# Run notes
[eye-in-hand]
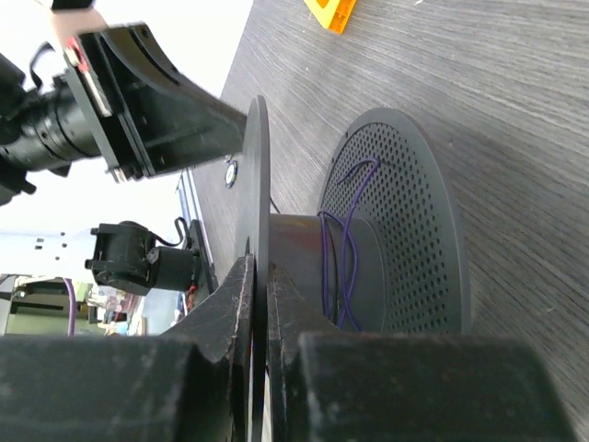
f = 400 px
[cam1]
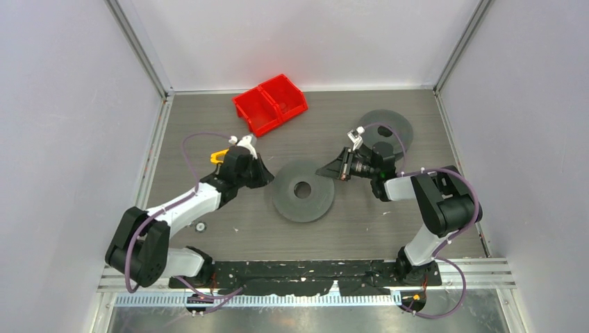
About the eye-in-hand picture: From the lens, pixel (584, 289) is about 161mm away.
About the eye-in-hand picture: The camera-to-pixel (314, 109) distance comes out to 382mm.
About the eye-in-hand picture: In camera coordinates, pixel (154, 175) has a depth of 274mm.
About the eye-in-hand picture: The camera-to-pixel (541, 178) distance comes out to 184mm.
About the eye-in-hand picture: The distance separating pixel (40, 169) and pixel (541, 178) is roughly 343mm.
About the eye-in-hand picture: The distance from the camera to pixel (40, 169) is 311mm.
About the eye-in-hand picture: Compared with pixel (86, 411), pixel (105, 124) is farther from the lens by 225mm.
